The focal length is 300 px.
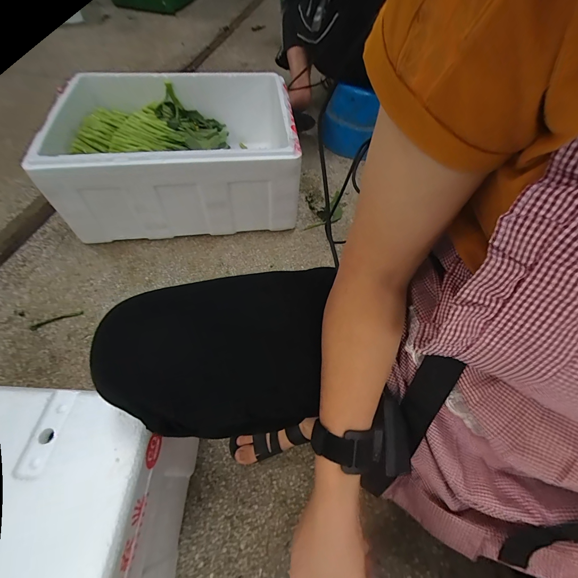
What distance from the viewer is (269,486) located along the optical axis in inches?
20.54

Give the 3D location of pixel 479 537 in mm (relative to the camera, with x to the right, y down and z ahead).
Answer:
(207, 270, 326)

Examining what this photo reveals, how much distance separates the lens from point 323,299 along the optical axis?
15.48 inches

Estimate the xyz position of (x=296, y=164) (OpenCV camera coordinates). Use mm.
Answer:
(16, -278, 668)

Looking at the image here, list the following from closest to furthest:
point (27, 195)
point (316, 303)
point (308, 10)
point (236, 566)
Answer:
point (316, 303) → point (236, 566) → point (308, 10) → point (27, 195)

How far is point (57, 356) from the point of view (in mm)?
636

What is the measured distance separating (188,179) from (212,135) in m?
0.312

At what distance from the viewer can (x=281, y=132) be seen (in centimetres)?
101.6

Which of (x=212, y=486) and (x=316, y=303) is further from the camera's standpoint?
(x=212, y=486)

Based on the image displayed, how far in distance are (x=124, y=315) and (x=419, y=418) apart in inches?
11.87

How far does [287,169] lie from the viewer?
0.677 metres

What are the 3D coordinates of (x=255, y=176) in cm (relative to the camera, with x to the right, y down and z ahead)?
(-7.6, -25.7, 68.6)

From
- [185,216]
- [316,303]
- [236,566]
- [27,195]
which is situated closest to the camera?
[316,303]

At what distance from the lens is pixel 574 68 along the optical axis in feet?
0.331

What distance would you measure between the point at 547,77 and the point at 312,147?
3.466ft

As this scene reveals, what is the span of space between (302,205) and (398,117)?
771mm

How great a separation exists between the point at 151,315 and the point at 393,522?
518mm

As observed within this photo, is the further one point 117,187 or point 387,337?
point 117,187

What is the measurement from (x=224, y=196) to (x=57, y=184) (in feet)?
1.182

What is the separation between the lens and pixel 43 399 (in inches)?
13.15

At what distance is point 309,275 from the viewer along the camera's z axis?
1.253 ft

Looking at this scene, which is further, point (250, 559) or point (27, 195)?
point (27, 195)

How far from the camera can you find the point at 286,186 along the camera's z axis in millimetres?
718
